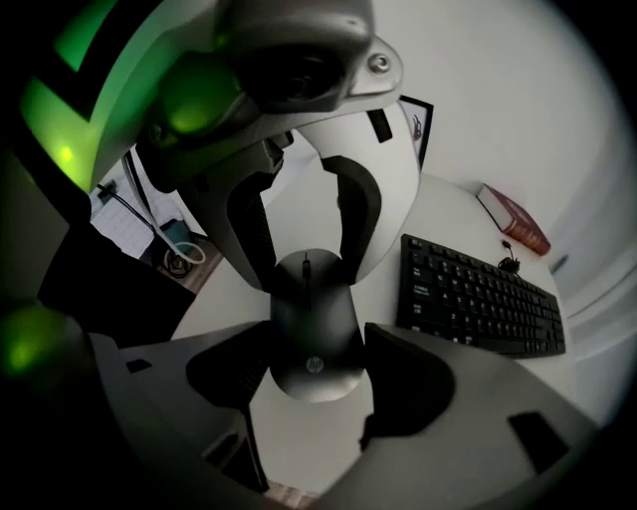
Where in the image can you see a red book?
(513,218)

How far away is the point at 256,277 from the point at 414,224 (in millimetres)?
236

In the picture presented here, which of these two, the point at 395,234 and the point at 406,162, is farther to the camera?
the point at 395,234

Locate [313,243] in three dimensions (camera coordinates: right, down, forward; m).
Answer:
(-0.008, -0.010, 0.183)

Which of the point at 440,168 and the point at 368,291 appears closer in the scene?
the point at 368,291

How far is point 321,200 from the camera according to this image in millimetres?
244

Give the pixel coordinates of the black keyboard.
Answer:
(477, 293)

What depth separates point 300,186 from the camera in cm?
27.5

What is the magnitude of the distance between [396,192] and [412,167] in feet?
0.053

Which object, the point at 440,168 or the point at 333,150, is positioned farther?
the point at 440,168

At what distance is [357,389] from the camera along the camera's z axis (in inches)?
3.56

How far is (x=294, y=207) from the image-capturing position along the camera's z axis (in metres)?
0.230

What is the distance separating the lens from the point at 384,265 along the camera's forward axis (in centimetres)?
16.5

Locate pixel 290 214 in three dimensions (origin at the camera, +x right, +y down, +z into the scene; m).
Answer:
(-0.043, -0.055, 0.218)

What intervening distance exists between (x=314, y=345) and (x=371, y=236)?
0.237ft

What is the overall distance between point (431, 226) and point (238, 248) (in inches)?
10.74

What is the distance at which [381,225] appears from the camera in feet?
0.290

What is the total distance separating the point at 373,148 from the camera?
0.061 meters

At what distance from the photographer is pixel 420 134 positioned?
0.898 feet

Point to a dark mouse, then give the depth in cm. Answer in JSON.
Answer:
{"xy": [314, 339], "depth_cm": 7.0}
